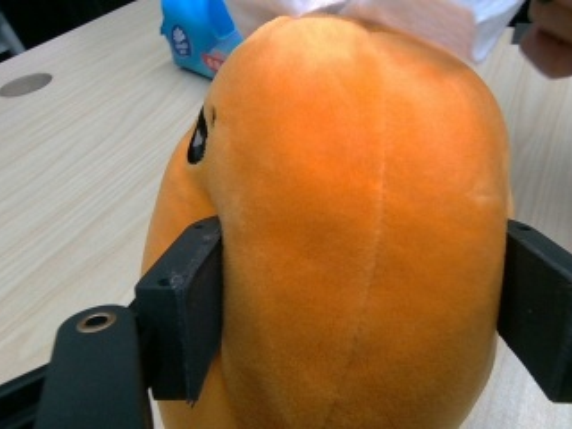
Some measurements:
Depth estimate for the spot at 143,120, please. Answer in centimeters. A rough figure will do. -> Roughly 33 centimeters
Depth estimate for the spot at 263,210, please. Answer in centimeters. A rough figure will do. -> Roughly 7 centimeters
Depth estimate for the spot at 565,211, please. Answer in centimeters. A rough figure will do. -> Roughly 20 centimeters
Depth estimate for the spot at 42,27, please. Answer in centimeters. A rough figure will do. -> Roughly 170 centimeters
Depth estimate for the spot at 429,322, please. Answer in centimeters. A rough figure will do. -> Roughly 7 centimeters
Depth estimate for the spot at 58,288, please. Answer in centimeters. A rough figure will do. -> Roughly 22 centimeters
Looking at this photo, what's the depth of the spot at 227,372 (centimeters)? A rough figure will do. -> Roughly 8 centimeters
